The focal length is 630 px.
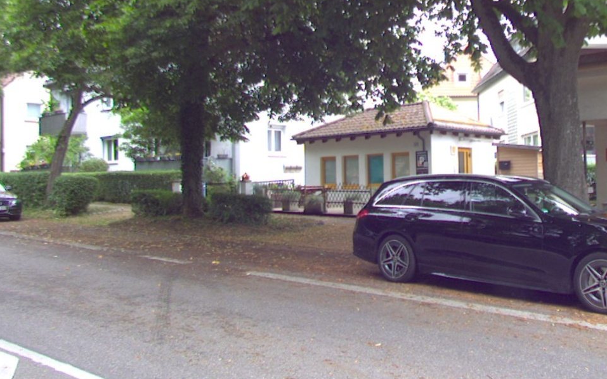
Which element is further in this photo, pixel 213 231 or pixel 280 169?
pixel 280 169

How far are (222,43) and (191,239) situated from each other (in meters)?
4.85

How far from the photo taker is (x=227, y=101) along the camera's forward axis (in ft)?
66.3

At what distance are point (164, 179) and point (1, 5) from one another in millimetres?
11033

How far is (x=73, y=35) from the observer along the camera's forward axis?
17520 mm

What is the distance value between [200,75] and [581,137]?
9.29 metres

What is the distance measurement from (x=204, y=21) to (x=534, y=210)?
8574 millimetres

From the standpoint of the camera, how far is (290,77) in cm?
1986

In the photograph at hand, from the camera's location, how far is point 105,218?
22.7 meters

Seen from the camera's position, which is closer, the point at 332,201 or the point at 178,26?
the point at 178,26

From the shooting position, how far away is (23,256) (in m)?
12.4

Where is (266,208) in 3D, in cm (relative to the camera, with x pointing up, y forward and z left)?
(-45, 1577, 87)

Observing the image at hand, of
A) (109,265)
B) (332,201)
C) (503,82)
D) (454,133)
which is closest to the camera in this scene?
(109,265)

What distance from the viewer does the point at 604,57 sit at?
43.7 feet

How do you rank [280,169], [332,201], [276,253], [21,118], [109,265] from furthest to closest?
[21,118] > [280,169] > [332,201] > [276,253] > [109,265]

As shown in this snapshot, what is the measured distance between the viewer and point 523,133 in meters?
29.8

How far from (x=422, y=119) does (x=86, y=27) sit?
1113cm

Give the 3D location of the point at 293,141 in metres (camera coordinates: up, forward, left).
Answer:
(1.85, 24.74, 0.30)

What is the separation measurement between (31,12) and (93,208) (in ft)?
36.5

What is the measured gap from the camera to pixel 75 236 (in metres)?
16.4

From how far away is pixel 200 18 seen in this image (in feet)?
43.7

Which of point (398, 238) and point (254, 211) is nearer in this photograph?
point (398, 238)

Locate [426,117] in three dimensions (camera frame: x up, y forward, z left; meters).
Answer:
(2.37, 21.04, -4.18)
